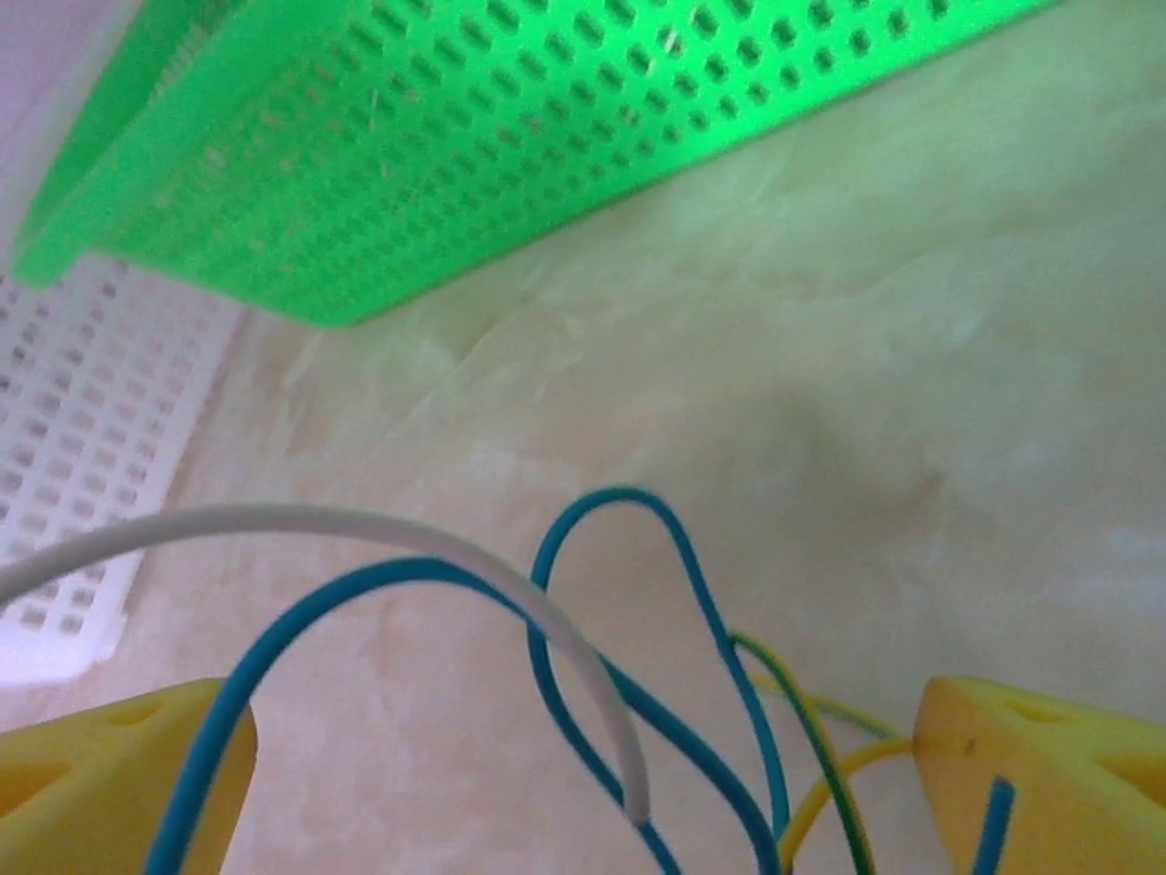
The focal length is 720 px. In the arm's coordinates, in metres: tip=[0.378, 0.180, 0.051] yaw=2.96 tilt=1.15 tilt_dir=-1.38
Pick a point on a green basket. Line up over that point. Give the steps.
Green basket: pixel (310, 159)
Going straight down, the gripper lands at: (734, 755)
Gap right in the image ~ -0.057 m
Gap up in the image ~ 0.129 m
Image right, in the arm's axes = (cos(yaw), sin(yaw)) = (cos(2.96), sin(2.96)) = (-0.984, 0.181)
Image up, in the arm's axes = (-sin(yaw), cos(yaw)) = (-0.181, -0.984)
Move = gap right * image right + gap up * image up = -0.057 * (-0.984, 0.181) + 0.129 * (-0.181, -0.984) = (0.033, -0.137) m
Target = tip + move = (0.378, 0.180) + (0.033, -0.137) = (0.411, 0.043) m
Distance to move = sqrt(0.033**2 + (-0.137)**2) = 0.141 m
Lined up before the move (within 0.02 m)? 0.141 >= 0.02, so no
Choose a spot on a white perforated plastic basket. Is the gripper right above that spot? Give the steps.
White perforated plastic basket: pixel (112, 356)
Going straight down, the gripper lands at: (734, 755)
Gap right in the image ~ -0.226 m
Gap up in the image ~ 0.163 m
Image right, in the arm's axes = (cos(yaw), sin(yaw)) = (cos(2.96), sin(2.96)) = (-0.984, 0.181)
Image up, in the arm's axes = (-sin(yaw), cos(yaw)) = (-0.181, -0.984)
Move = gap right * image right + gap up * image up = -0.226 * (-0.984, 0.181) + 0.163 * (-0.181, -0.984) = (0.193, -0.201) m
Target = tip + move = (0.378, 0.180) + (0.193, -0.201) = (0.571, -0.021) m
Distance to move = sqrt(0.193**2 + (-0.201)**2) = 0.279 m
Lined up (within 0.02 m)? 0.279 >= 0.02, so no
